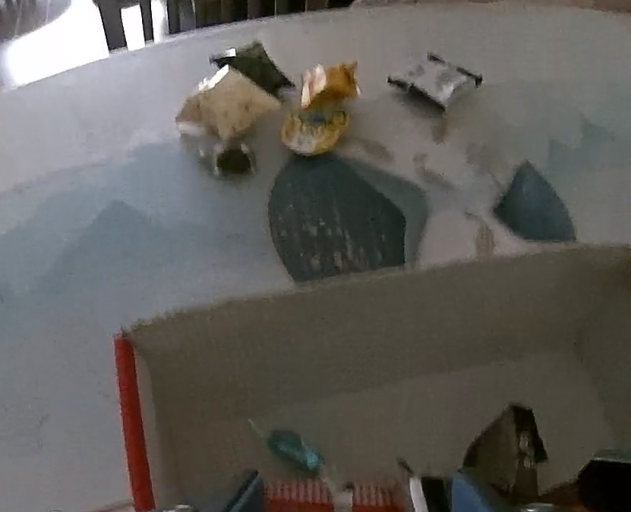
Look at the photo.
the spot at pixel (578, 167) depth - 492 millimeters
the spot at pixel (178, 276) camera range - 396 millimeters
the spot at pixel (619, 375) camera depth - 313 millimeters
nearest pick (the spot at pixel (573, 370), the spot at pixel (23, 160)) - the spot at pixel (573, 370)
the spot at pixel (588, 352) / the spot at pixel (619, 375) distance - 37 millimeters
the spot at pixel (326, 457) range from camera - 312 millimeters
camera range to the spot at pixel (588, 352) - 348 millimeters
